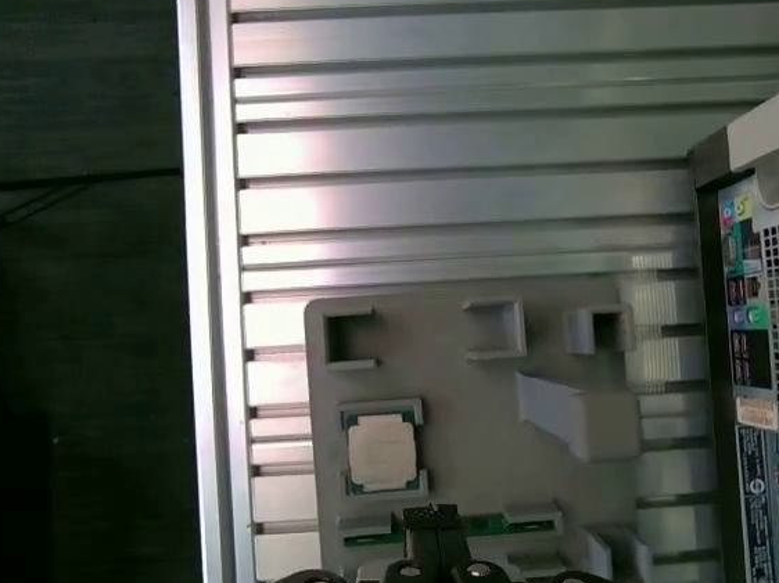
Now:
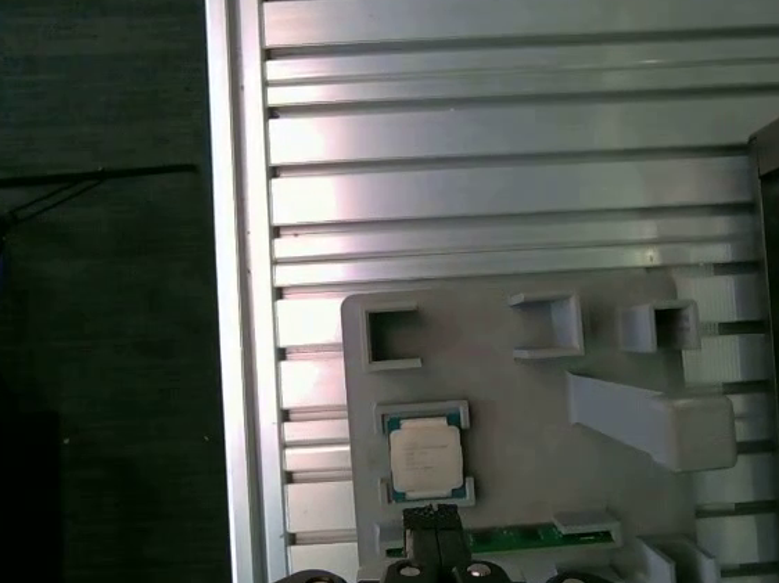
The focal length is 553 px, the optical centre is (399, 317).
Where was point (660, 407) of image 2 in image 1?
[578, 404]
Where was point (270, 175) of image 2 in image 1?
[239, 186]
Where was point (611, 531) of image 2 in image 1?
[554, 520]
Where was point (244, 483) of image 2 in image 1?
[213, 477]
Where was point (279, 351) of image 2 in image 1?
[247, 352]
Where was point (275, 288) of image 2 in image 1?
[243, 293]
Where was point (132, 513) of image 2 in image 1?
[120, 511]
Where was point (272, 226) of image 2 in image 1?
[240, 234]
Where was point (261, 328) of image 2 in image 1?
[229, 331]
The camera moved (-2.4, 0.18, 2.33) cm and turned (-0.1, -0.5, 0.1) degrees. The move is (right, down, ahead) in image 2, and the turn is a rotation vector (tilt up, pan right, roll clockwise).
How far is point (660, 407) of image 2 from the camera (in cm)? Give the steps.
In image 1: (578, 404)
Lens distortion: small
With the camera's turn undone = (578, 404) rotated by (0.1, 0.5, -0.1) degrees = (583, 403)
Parallax in x = 583 - 660 = -77 px
Pixels from centre = 583 - 399 = 184 px
Depth = (focal length * move right - pixels from centre * move ahead) / parallax = (553 * (-2.4) - 184 * 2.33) / (-77) = (-1327.2 - 428.72) / (-77) = -1755.92 / (-77) = 22.8 cm
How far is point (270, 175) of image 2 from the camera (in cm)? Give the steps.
In image 1: (239, 186)
Lens distortion: small
With the camera's turn undone = (239, 186) rotated by (0.1, 0.5, -0.1) degrees = (244, 186)
Parallax in x = 244 - 270 = -26 px
Pixels from centre = 244 - 399 = -155 px
Depth = (focal length * move right - pixels from centre * move ahead) / parallax = (553 * (-2.4) - (-155) * 2.33) / (-26) = (-1327.2 - (-361.15)) / (-26) = -966.05 / (-26) = 37.2 cm
